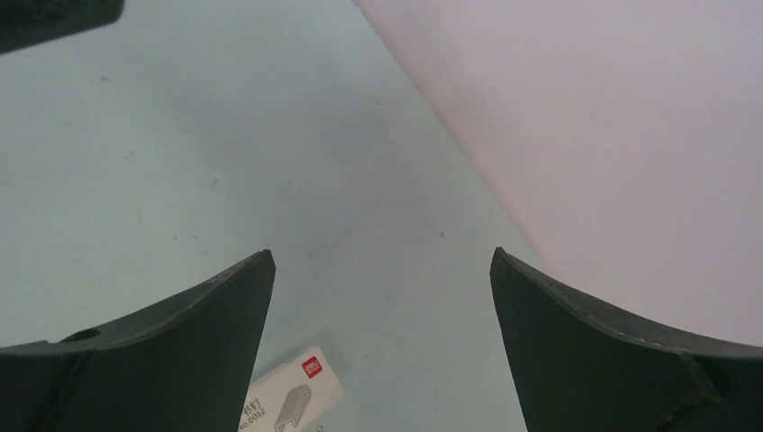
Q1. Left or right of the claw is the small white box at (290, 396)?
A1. left

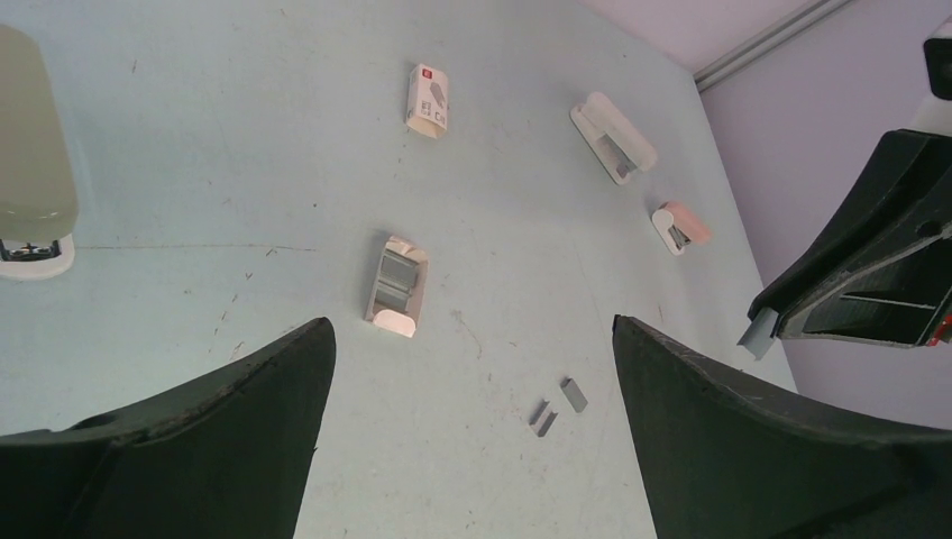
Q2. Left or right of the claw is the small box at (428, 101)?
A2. left

